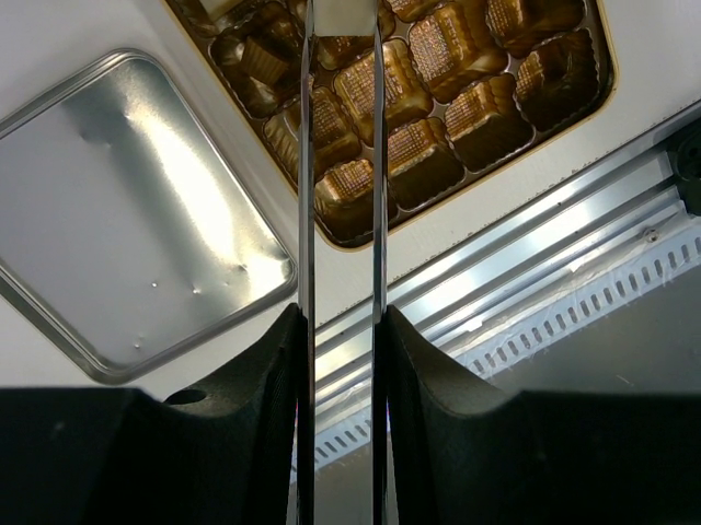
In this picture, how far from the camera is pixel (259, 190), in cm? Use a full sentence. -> From the lens, pixel (259, 190) is about 28.8 centimetres away.
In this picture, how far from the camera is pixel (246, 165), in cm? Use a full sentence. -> From the lens, pixel (246, 165) is about 28.0 centimetres away.
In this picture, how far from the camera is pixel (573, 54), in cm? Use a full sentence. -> From the lens, pixel (573, 54) is about 23.8 centimetres away.
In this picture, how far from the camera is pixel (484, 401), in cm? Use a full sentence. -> From the lens, pixel (484, 401) is about 7.1 centimetres away.
